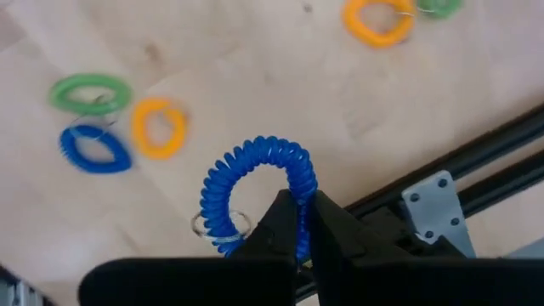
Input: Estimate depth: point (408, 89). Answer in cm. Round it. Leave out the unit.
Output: 25
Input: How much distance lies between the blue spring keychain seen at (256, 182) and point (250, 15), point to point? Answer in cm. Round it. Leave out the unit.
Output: 15
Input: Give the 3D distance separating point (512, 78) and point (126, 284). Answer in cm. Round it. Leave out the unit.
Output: 35
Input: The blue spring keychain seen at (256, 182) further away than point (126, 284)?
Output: Yes.
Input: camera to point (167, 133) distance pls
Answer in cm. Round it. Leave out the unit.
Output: 25
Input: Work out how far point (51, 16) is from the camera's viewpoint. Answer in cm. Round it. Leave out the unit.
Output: 20
